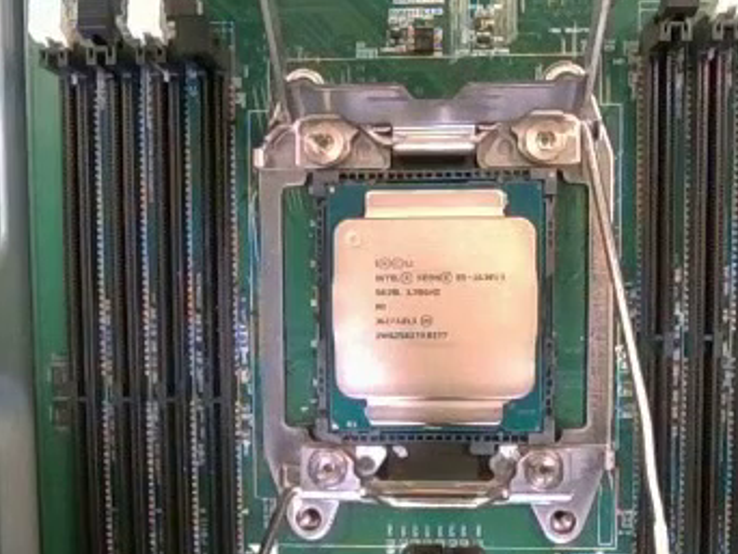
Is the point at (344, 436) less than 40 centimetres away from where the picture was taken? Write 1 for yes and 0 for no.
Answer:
1
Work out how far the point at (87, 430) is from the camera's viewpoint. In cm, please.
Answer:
19.0
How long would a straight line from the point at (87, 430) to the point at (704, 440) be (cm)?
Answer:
13.5
